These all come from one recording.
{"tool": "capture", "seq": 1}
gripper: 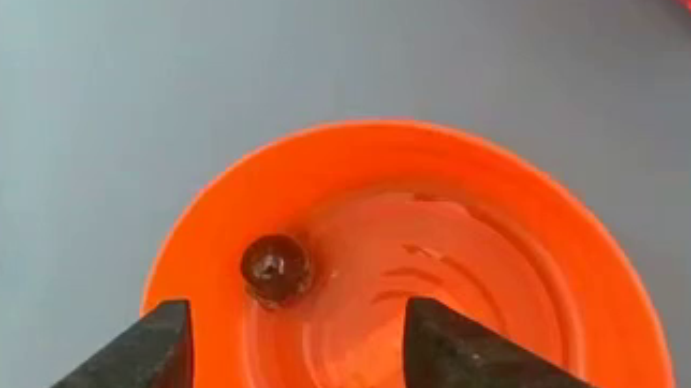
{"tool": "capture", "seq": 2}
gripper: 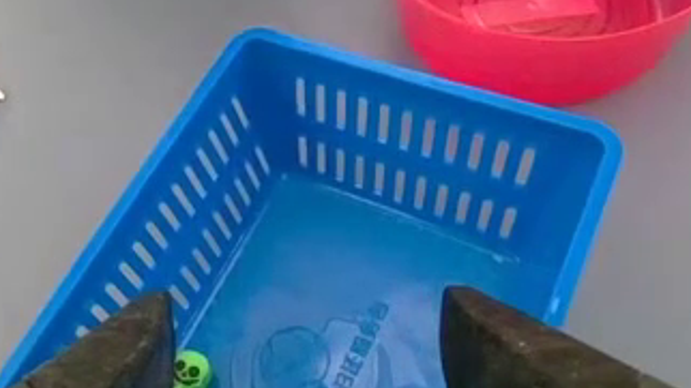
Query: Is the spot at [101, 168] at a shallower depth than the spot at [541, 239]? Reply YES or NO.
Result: NO
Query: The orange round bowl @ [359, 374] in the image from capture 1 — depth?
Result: 0.198 m.
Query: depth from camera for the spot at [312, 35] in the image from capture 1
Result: 0.201 m.
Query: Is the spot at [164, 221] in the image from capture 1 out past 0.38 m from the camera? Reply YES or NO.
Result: NO
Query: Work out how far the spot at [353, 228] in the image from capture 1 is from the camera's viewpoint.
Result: Maybe 0.196 m.
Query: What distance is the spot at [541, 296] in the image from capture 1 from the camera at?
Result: Roughly 0.184 m from the viewpoint.
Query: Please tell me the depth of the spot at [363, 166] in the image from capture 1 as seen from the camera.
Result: Close to 0.175 m.
